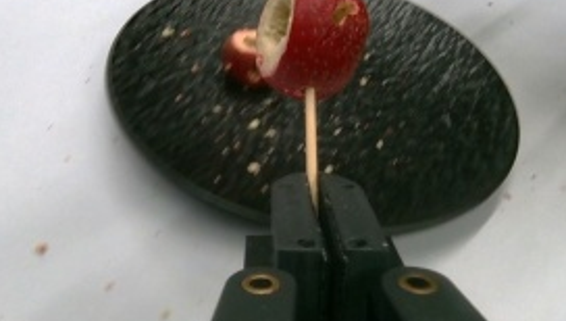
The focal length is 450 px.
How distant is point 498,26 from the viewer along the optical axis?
0.346 meters

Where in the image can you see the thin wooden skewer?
(309, 140)

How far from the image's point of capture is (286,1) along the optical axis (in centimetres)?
9.7

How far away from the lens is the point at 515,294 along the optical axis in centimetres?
18.6

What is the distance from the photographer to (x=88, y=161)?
0.203m

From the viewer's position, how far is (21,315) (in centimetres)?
15.1

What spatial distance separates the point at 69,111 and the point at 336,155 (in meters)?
0.133

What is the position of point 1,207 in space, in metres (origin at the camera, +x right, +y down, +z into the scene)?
(-0.116, 0.019, 0.180)

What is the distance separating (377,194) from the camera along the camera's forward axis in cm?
19.4

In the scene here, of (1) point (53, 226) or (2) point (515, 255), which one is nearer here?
(1) point (53, 226)

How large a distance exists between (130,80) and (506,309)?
19.2 cm

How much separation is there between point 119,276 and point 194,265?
28mm

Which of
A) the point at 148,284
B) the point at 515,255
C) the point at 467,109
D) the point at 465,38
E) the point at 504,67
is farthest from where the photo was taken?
the point at 504,67

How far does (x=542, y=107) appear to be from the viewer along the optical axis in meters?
0.282

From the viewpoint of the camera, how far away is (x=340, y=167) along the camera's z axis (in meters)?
0.207

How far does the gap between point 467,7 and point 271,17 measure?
309mm

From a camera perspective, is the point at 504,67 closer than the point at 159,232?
No

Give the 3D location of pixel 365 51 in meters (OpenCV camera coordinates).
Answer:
(0.049, -0.066, 0.278)
